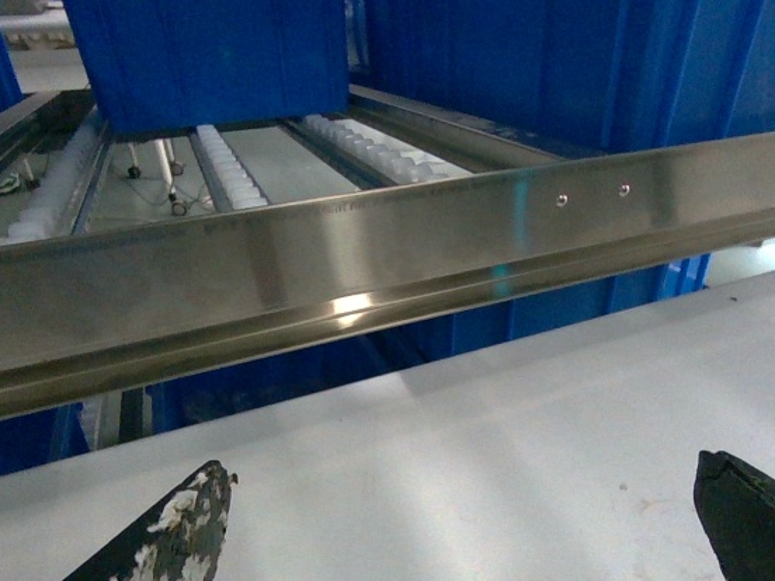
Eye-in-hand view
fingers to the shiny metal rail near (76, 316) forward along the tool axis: 8.0 inches
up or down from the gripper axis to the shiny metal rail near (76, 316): down
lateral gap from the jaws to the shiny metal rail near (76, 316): 7.6 inches left
